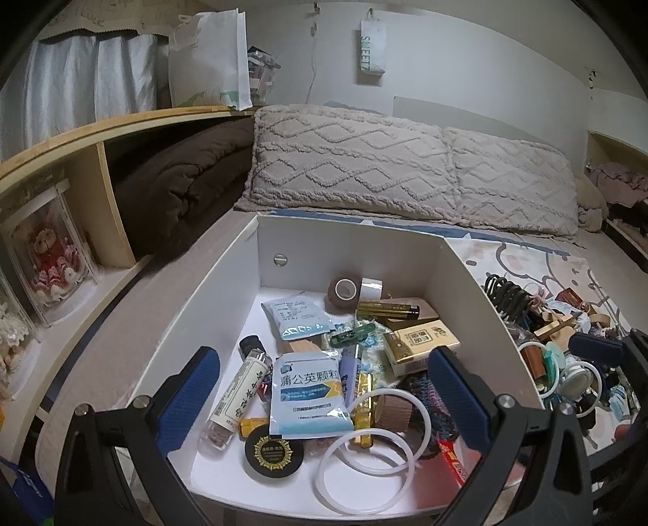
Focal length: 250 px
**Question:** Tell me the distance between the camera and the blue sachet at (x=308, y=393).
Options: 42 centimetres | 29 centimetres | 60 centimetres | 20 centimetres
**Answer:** 20 centimetres

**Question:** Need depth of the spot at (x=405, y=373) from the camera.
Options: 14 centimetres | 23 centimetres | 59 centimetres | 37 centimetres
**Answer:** 23 centimetres

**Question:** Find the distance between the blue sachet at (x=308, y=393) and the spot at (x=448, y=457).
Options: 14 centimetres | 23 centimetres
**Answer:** 14 centimetres

